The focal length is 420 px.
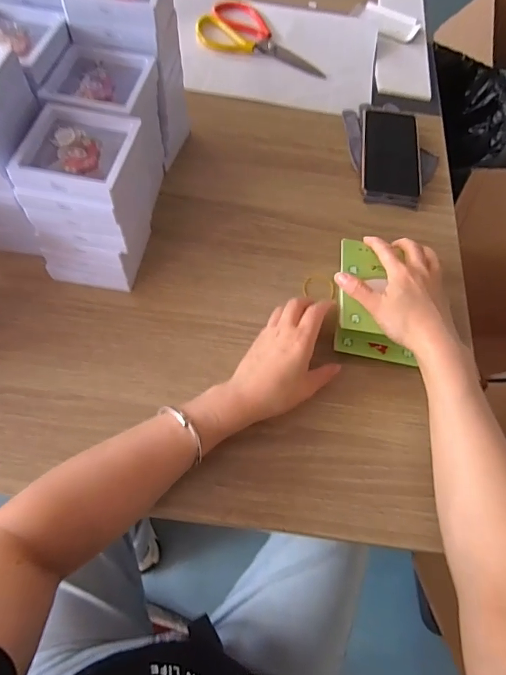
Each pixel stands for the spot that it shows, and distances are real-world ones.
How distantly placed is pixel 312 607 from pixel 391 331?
0.362 m

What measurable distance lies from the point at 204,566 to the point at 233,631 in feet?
1.705

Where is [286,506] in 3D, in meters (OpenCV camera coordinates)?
(0.030, 0.152, 0.379)

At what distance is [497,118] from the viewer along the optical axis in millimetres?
1062

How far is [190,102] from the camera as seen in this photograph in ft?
1.948

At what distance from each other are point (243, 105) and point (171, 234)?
26.4cm

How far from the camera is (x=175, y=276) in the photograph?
47.3 centimetres

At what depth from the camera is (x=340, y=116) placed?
611mm

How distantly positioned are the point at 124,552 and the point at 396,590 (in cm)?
65.2

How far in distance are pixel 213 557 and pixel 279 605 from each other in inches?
22.33

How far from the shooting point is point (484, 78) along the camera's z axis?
108.4cm

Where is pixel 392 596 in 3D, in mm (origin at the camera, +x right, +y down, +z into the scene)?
(307, 571, 927)

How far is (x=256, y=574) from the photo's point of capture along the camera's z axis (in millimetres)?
578

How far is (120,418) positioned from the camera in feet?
1.324

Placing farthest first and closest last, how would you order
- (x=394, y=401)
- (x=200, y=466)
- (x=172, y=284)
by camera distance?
1. (x=172, y=284)
2. (x=394, y=401)
3. (x=200, y=466)

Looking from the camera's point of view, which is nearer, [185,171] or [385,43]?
[185,171]

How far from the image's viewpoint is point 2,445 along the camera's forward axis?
37.4 cm

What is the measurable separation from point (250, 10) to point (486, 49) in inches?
37.84

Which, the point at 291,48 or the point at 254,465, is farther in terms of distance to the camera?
the point at 291,48

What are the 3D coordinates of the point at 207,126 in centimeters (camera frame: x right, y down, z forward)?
(-6.4, -29.6, 58.5)

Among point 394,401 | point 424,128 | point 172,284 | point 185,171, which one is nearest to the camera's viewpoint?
point 394,401

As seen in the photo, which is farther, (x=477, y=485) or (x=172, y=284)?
(x=172, y=284)

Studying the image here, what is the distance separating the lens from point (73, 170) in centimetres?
35.8
